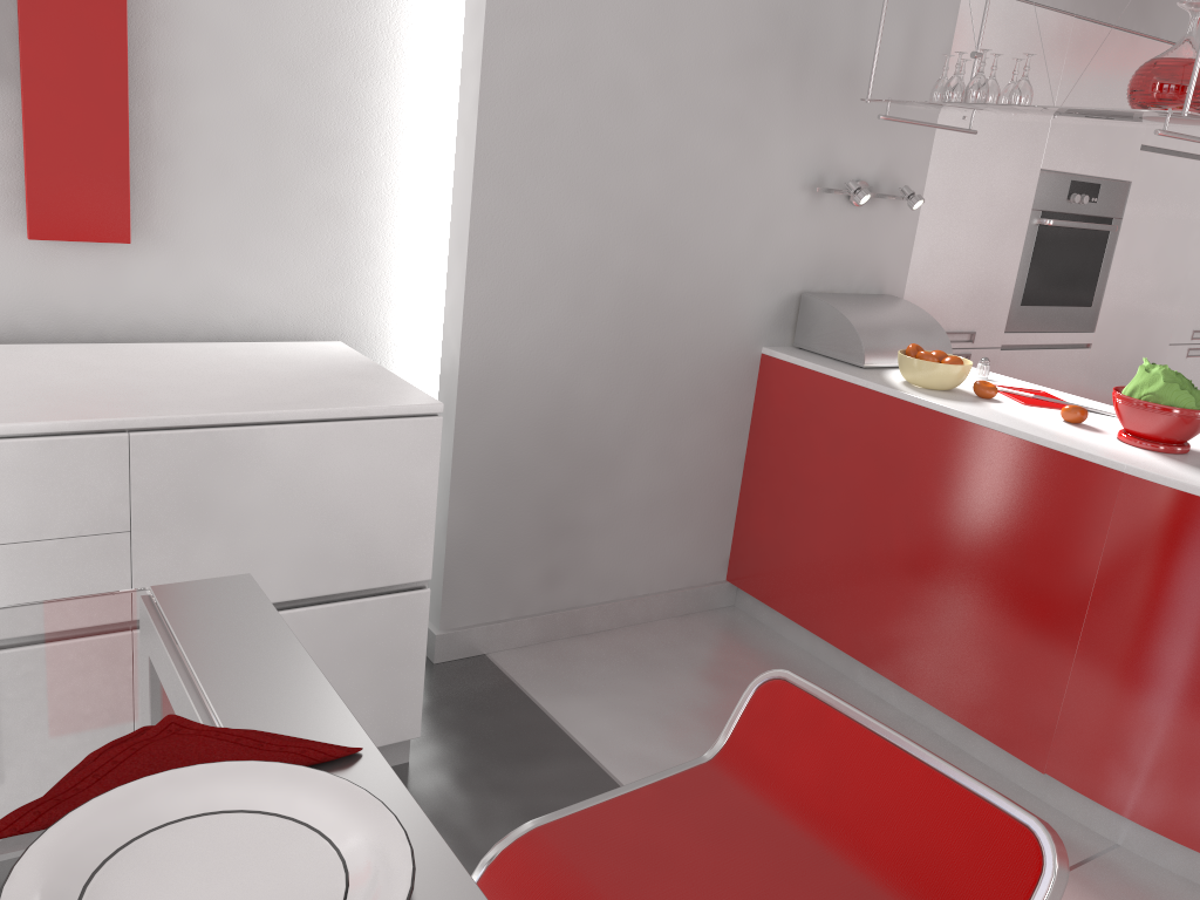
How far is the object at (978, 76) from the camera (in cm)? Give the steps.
Edges: (977, 50), (974, 103)
True size: about 13.9 cm
Apparent size = sqrt((977 - 974)^2 + (103 - 50)^2) = 53 px
Focal length: about 1040 px
Distance from the camera = focal length * true size / apparent size = 1040 * 13.9 / 53 = 272.8 cm
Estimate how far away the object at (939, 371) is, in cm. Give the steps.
Edges: (897, 361), (970, 370)
True size: about 20.5 cm
Apparent size = sqrt((970 - 897)^2 + (370 - 361)^2) = 74 px
Distance from the camera = focal length * true size / apparent size = 1040 * 20.5 / 74 = 288.1 cm
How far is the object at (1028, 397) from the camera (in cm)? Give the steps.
Edges: (999, 392), (1067, 402)
True size: about 19.2 cm
Apparent size = sqrt((1067 - 999)^2 + (402 - 392)^2) = 69 px
Distance from the camera = focal length * true size / apparent size = 1040 * 19.2 / 69 = 289.4 cm
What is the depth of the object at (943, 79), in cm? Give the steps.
Edges: (949, 53), (936, 103)
True size: about 14.3 cm
Apparent size = sqrt((949 - 936)^2 + (103 - 53)^2) = 52 px
Distance from the camera = focal length * true size / apparent size = 1040 * 14.3 / 52 = 286.0 cm
